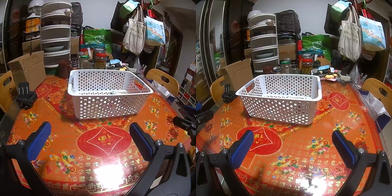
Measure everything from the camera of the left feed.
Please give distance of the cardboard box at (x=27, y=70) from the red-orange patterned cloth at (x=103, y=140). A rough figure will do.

approx. 46 cm

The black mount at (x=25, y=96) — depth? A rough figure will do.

approx. 31 cm

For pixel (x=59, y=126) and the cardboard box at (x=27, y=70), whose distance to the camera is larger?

the cardboard box at (x=27, y=70)

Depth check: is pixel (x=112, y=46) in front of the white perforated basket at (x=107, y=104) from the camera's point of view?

nope

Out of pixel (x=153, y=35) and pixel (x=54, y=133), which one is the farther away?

pixel (x=153, y=35)

